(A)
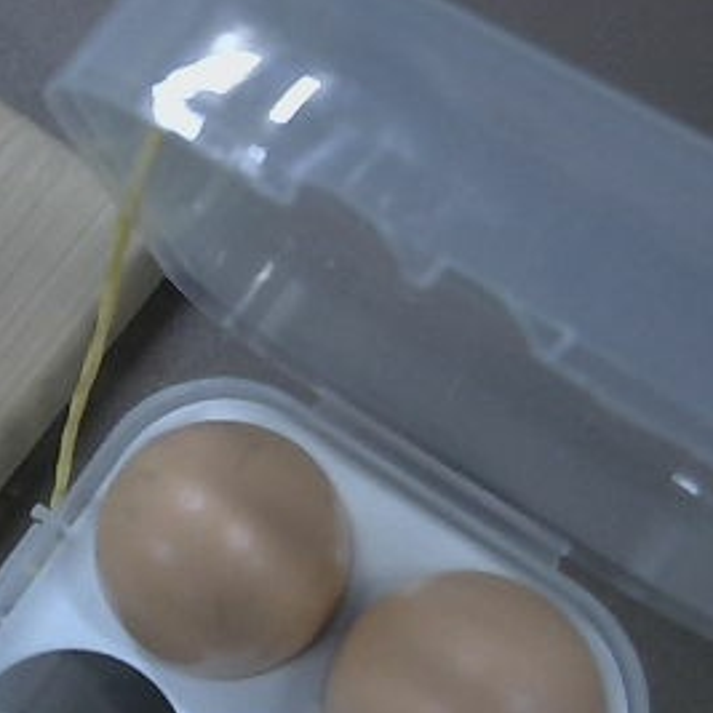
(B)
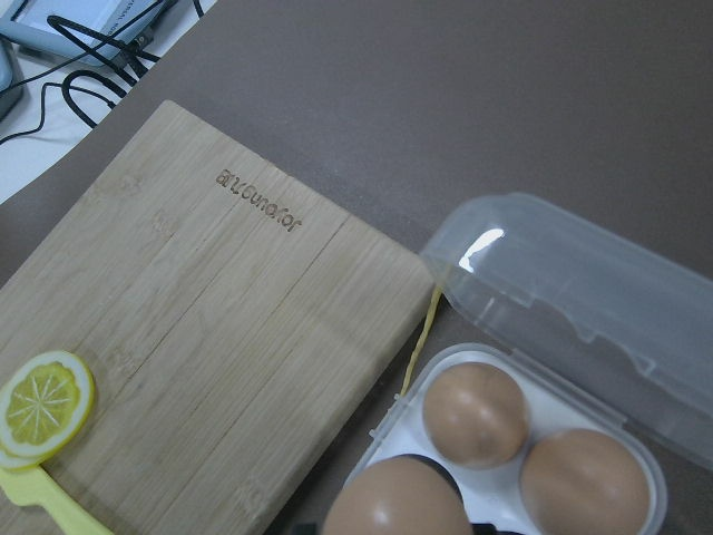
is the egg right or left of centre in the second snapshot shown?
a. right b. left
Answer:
a
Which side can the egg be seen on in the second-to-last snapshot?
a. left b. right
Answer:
a
